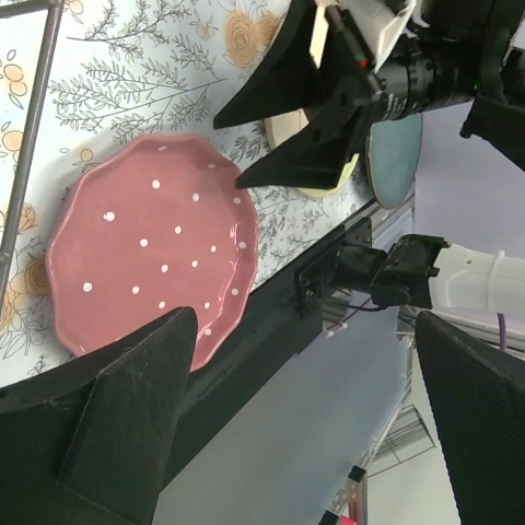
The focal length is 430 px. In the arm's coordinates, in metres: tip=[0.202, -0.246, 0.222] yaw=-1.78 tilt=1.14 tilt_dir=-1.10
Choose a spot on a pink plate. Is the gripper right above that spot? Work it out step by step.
Pink plate: at (146, 263)
Spot straight below the gripper: (8, 248)
Gap right in the picture ~ 0.088 m
Gap up in the picture ~ -0.027 m
Picture right, in the arm's axes = (cos(yaw), sin(yaw)) = (cos(-1.78), sin(-1.78)) = (-0.208, -0.978)
Picture up, in the arm's axes = (-sin(yaw), cos(yaw)) = (0.978, -0.208)
Move = gap right * picture right + gap up * picture up = 0.088 * (-0.208, -0.978) + (-0.027) * (0.978, -0.208) = (-0.045, -0.080) m
Goal = tip + move = (0.202, -0.246) + (-0.045, -0.080) = (0.157, -0.326) m
Length of the move = sqrt((-0.045)**2 + (-0.080)**2) = 0.092 m
Lined up (within 0.02 m)? 0.092 >= 0.02, so no
